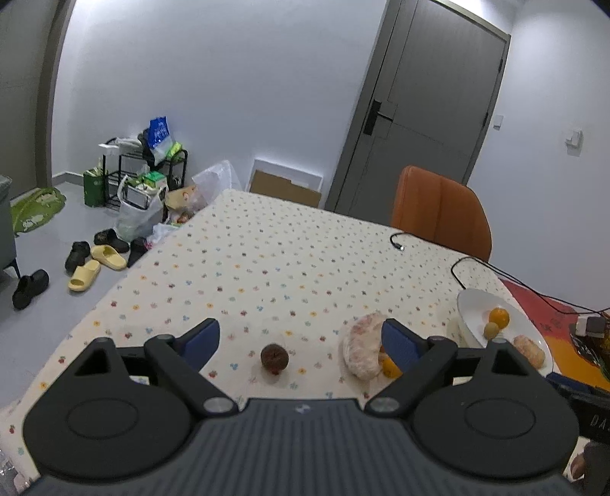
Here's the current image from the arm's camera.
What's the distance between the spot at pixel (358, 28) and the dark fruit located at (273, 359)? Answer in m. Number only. 1.83
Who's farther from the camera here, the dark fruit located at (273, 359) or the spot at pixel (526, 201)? spot at pixel (526, 201)
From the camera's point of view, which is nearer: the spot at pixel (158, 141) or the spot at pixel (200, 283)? spot at pixel (200, 283)
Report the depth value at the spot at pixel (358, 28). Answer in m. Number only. 1.28
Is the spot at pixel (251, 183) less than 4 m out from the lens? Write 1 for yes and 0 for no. 1
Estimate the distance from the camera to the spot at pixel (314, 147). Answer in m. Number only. 1.67
